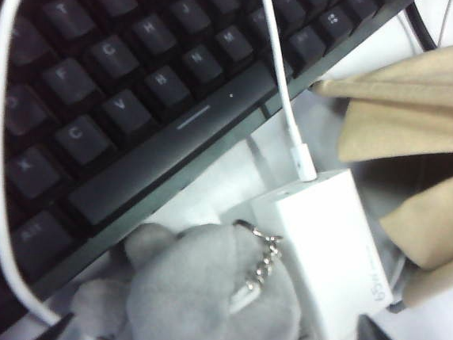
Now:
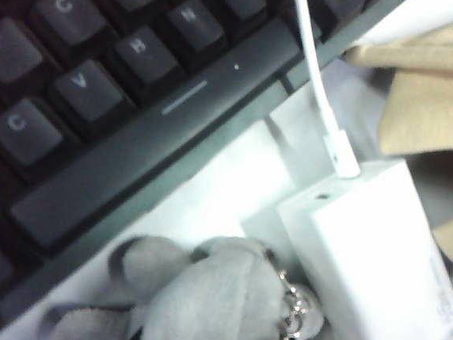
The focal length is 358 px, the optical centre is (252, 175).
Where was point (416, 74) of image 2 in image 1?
[364, 103]
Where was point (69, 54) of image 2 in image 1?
[111, 85]
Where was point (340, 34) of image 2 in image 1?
[307, 72]
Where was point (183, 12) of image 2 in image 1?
[193, 55]
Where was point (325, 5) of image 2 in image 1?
[295, 51]
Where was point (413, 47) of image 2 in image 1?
[360, 83]
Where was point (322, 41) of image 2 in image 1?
[294, 77]
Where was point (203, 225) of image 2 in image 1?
[202, 219]
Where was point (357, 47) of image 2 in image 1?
[321, 81]
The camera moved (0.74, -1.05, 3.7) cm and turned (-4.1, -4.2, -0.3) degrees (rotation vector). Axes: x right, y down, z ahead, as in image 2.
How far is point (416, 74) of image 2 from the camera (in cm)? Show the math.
In image 1: (364, 103)
Lens distortion: small
Corrected for the turn = (364, 103) rotated by (4.1, 4.2, 0.3) degrees = (396, 74)
Shift in x = 396 - 416 = -20 px
Pixels from centre = 396 - 252 = 144 px
Depth = (focal length * move right - pixels from centre * move ahead) / shift = (358 * 0.74 - 144 * 3.7) / (-20) = (264.92 - 532.8) / (-20) = -267.88 / (-20) = 13.4 cm
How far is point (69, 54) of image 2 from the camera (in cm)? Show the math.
In image 1: (111, 85)
Lens distortion: small
Corrected for the turn = (111, 85) rotated by (4.1, 4.2, 0.3) degrees = (139, 59)
Shift in x = 139 - 69 = 70 px
Pixels from centre = 139 - 252 = -113 px
Depth = (focal length * move right - pixels from centre * move ahead) / shift = (358 * 0.74 - (-113) * 3.7) / 70 = (264.92 - (-418.1)) / 70 = 683.02 / 70 = 9.8 cm
